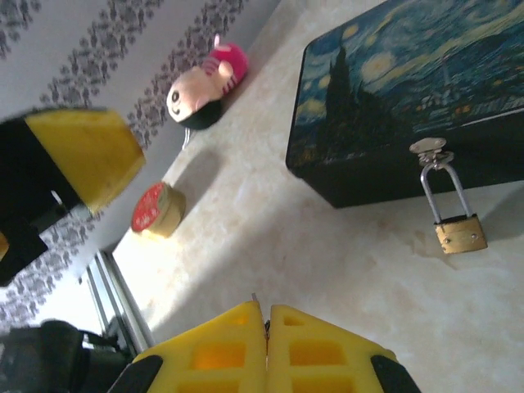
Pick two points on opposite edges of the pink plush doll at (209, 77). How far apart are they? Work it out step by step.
Physical span ≈ 17.0 cm
Edges: (182, 125), (229, 44)
Apparent span = √((229 - 182)² + (125 - 44)²) = 94 px
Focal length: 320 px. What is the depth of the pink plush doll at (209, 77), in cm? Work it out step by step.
Depth = focal length × physical span / apparent span = 320 × 17.0 / 94 = 57.9 cm
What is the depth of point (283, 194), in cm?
40.8
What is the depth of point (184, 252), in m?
0.487
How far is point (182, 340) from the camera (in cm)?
7.0
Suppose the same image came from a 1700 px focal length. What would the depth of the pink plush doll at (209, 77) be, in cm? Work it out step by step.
Depth = focal length × physical span / apparent span = 1700 × 17.0 / 94 = 307.4 cm
